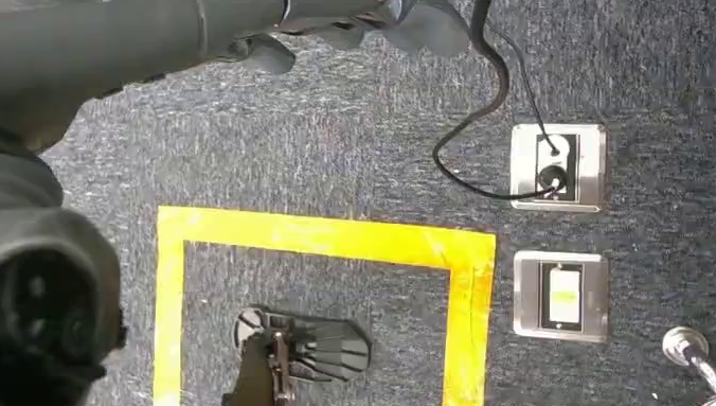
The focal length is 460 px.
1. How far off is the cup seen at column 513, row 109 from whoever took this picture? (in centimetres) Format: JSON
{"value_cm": null}
